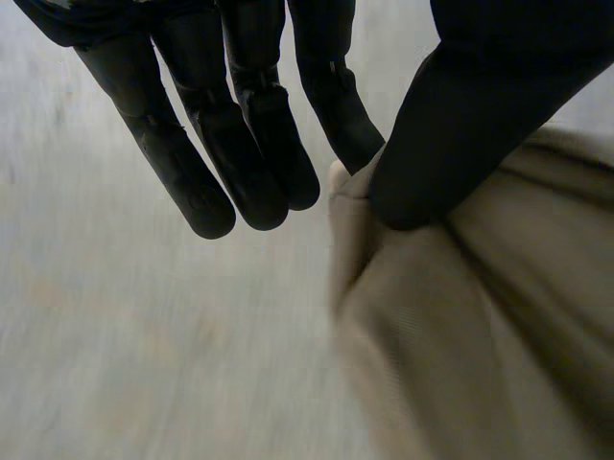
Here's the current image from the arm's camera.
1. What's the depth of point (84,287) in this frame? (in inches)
18.6 inches
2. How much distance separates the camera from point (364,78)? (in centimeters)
59.0 centimeters
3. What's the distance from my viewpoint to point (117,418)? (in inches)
17.3 inches
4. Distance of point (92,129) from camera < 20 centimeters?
no
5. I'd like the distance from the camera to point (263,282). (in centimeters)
49.9 centimeters
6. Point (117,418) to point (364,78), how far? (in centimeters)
57.8 centimeters
